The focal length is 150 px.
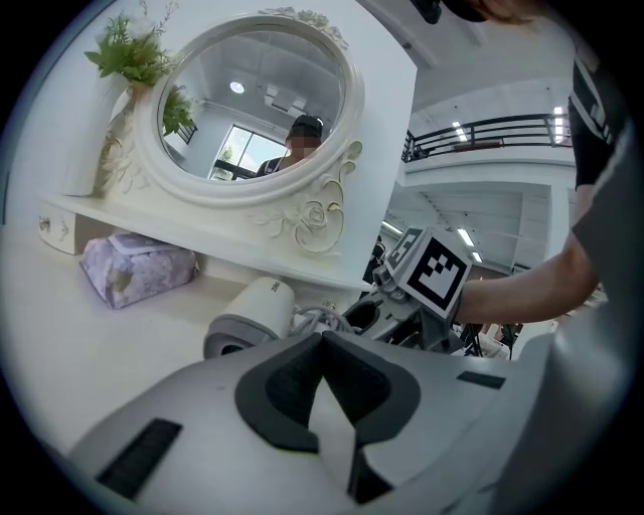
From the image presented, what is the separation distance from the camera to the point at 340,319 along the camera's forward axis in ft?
0.560

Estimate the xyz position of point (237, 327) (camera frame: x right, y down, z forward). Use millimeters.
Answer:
(-61, 54, 99)

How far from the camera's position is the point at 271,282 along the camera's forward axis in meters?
0.194

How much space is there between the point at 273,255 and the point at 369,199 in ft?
1.019

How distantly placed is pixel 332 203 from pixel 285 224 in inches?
4.76

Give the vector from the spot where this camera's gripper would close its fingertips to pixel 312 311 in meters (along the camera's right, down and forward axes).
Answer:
(-0.017, 0.016, 0.072)

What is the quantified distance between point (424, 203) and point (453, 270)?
153.07 inches

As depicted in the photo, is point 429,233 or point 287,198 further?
point 287,198

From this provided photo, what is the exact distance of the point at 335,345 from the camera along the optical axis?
8.7cm

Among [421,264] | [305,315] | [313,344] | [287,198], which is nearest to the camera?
[313,344]

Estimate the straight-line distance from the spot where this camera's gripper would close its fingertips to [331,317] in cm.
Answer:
6.8

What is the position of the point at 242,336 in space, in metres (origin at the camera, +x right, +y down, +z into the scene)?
(-0.056, 0.058, 0.095)

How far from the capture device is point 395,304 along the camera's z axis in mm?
145

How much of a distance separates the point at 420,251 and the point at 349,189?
29.3 cm

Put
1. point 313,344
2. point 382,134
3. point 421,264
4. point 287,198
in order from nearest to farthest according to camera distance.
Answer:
point 313,344, point 421,264, point 287,198, point 382,134

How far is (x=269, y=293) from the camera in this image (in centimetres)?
16.2

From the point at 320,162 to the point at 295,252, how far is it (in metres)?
0.209

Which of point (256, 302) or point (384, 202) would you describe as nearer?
point (256, 302)

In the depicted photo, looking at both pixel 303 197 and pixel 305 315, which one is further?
pixel 303 197

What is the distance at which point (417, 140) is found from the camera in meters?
2.464

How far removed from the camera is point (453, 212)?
2.778 meters

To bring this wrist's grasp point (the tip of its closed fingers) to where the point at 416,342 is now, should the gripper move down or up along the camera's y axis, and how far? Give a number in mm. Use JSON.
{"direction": "down", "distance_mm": 42}

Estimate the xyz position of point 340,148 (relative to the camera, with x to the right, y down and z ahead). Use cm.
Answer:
(4.9, -25.1, 31.1)

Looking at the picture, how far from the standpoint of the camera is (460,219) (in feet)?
9.189

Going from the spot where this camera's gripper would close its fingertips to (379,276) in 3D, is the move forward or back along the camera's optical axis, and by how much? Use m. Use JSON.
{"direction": "forward", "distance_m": 0.068}

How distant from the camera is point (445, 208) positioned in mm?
2832

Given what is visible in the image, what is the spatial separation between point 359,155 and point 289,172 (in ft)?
0.663
